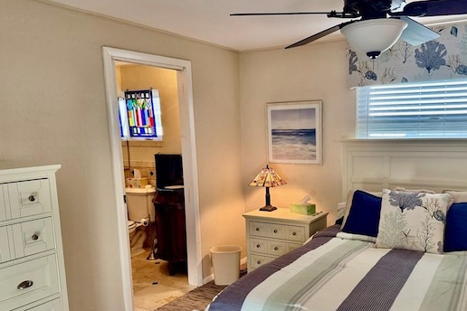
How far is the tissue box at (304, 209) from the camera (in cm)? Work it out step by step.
Endpoints: (290, 209), (316, 209)
Real span ≈ 24.7 cm
Span in pixels = 316 - 290 = 26 px
Focal length ≈ 390 px
Distance from the camera = focal length × real span / span in pixels = 390 × 24.7 / 26 = 370.5 cm
